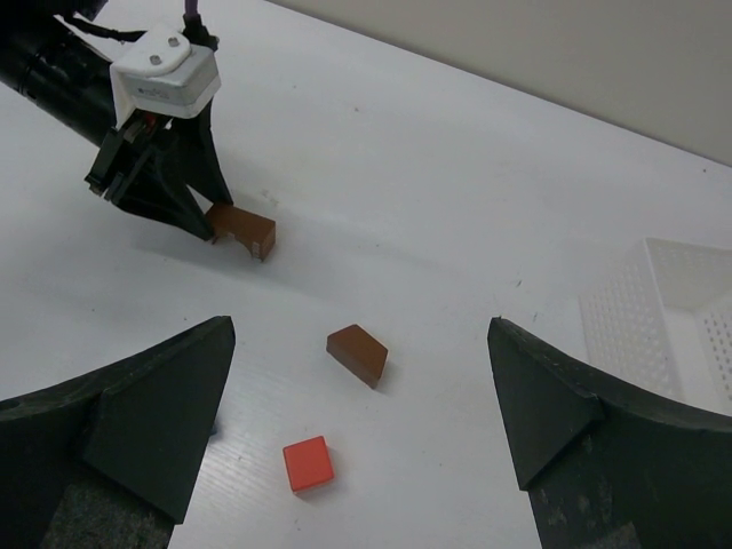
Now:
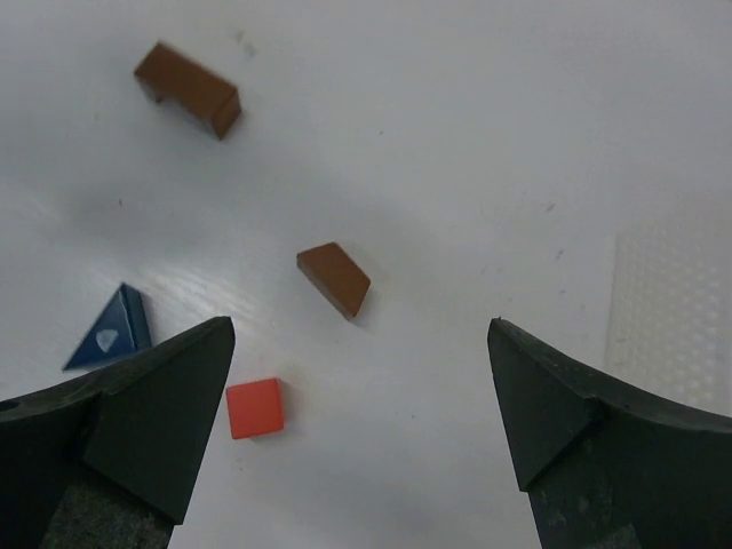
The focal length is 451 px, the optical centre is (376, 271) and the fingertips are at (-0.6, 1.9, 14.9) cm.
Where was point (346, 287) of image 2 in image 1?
[368, 356]
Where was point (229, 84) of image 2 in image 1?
[269, 218]
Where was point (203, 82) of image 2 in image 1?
[250, 221]
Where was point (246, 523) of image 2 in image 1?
out of view
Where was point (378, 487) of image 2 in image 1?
[419, 532]
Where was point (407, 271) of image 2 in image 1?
[414, 344]
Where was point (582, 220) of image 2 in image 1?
[546, 289]
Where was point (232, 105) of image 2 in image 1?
[272, 235]
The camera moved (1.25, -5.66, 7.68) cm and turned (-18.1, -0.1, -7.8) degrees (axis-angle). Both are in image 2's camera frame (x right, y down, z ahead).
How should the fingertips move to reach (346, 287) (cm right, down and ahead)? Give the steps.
Match in image 1: (368, 356)
Lens distortion: small
Corrected for the turn = (368, 356) rotated by (18.1, 0.1, 7.8) degrees = (367, 211)
Disparity in y = 211 - 287 = -76 px
Pixels from centre = 211 - 271 = -60 px
Depth = (focal length · move down - pixels from centre · move ahead) / disparity = (451 · (-5.66) - (-60) · 7.68) / (-76) = (-2552.66 - (-460.8)) / (-76) = -2091.86 / (-76) = 27.5 cm
Right of the camera = (x - centre x) · depth / focal length = (346 - 376) · 27.5 / 451 = -1.8 cm
Down from the camera = (y - centre y) · depth / focal length = (287 - 271) · 27.5 / 451 = 1.0 cm
From the fingertips = (right, down, depth) - fingertips = (-1.8, 1.0, 27.5) - (-0.6, 1.9, 14.9) = (-1.2, -0.9, 12.6) cm
Between the fingers? no
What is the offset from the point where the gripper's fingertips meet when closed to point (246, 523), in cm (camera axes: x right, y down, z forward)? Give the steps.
Match in image 1: out of view, so can't triangulate
Estimated depth ≈ 26.9 cm
Right of the camera ≈ -7.8 cm
Down from the camera ≈ 15.2 cm
From the fingertips = (right, down, depth) - fingertips = (-7.8, 15.2, 26.9) - (-0.6, 1.9, 14.9) = (-7.2, 13.3, 12.0) cm
Between the fingers? no
